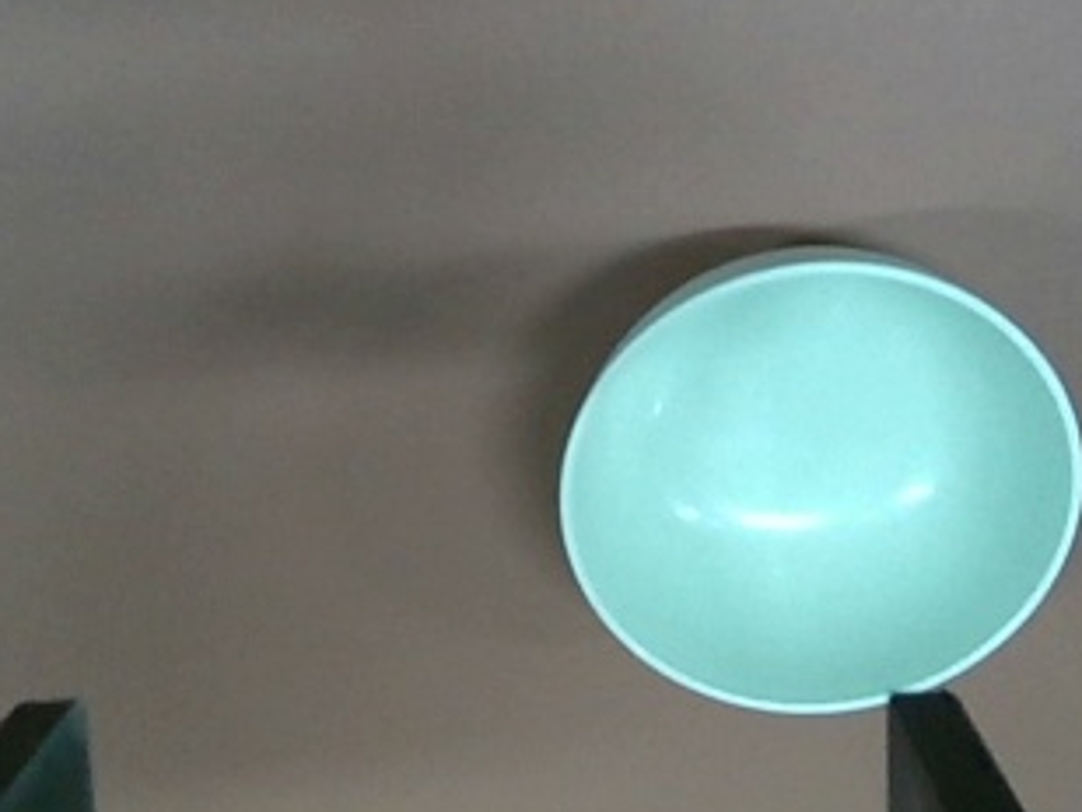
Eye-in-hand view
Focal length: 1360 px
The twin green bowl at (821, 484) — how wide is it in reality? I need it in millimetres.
About 132 millimetres.

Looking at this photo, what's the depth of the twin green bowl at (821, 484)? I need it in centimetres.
About 39.3 centimetres.

